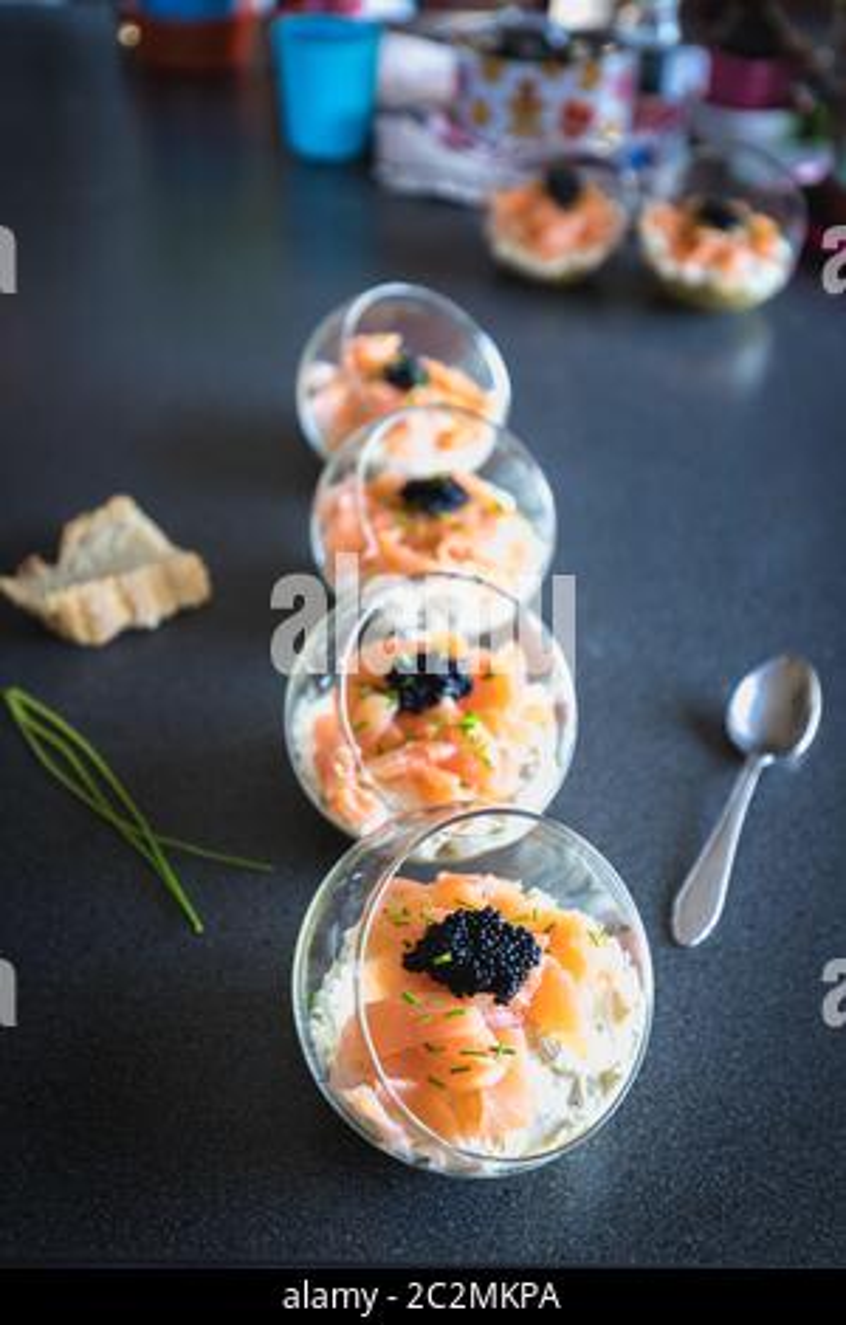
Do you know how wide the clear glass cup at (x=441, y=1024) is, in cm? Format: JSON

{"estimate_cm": 9.5}

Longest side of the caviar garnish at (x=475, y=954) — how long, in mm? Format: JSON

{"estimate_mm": 34}

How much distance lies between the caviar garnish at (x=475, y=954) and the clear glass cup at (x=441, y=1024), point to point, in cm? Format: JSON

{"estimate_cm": 2.1}

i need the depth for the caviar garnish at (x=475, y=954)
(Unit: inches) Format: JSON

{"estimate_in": 22.5}

